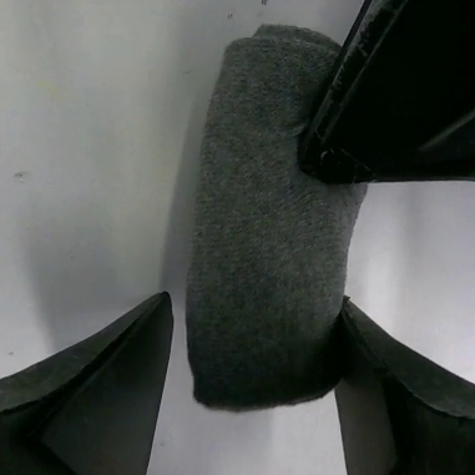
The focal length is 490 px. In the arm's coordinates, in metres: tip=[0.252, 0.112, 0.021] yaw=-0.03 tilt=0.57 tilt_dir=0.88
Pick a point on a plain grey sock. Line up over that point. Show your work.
Plain grey sock: pixel (262, 284)
Spot straight below the gripper: (248, 305)
Offset right in the picture ≈ -0.004 m
Offset up in the picture ≈ 0.020 m
Picture right, in the arm's axes = (cos(yaw), sin(yaw)) = (cos(-0.03), sin(-0.03)) = (1.000, -0.030)
Picture up, in the arm's axes = (-sin(yaw), cos(yaw)) = (0.030, 1.000)
Move = offset right × picture right + offset up × picture up = -0.004 × (1.000, -0.030) + 0.020 × (0.030, 1.000) = (-0.003, 0.020) m
Target = tip + move = (0.252, 0.112) + (-0.003, 0.020) = (0.249, 0.132) m
Length of the move = √((-0.003)² + 0.020²) = 0.02022 m
Lined up already (within 0.02 m)? 0.02022 ≥ 0.02, so no
